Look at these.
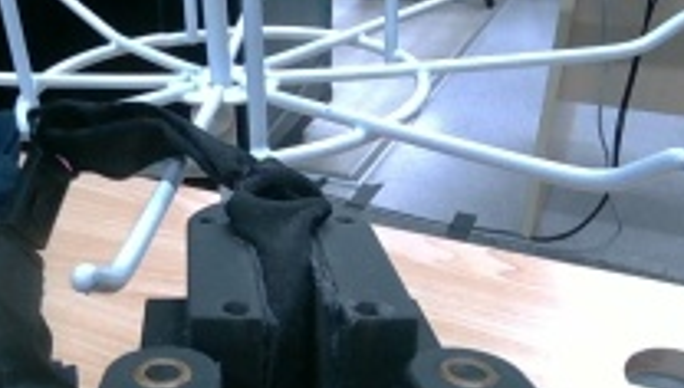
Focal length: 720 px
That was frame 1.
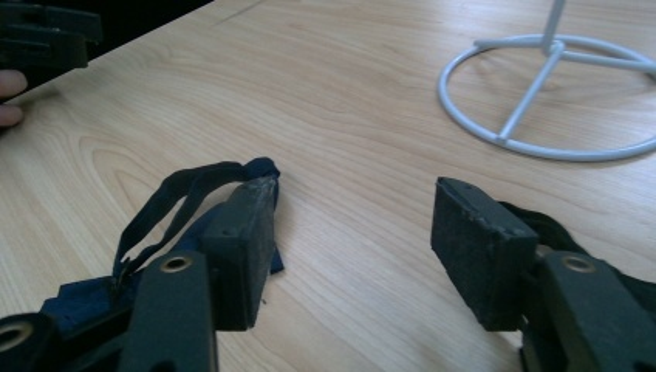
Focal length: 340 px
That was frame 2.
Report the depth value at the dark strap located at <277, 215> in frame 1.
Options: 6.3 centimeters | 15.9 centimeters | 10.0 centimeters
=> 10.0 centimeters
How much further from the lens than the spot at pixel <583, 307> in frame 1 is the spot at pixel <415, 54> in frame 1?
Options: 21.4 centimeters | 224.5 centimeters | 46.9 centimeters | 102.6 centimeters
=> 224.5 centimeters
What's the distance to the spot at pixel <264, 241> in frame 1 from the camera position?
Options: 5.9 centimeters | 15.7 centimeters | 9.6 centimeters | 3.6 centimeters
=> 9.6 centimeters
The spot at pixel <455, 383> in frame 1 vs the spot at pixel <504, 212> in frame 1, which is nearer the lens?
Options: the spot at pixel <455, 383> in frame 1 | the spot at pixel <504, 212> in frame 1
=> the spot at pixel <455, 383> in frame 1
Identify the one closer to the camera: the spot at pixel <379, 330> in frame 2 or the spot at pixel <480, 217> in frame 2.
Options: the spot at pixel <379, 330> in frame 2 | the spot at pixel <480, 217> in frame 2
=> the spot at pixel <480, 217> in frame 2
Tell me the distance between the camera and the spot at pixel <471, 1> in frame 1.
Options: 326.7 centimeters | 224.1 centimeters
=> 326.7 centimeters
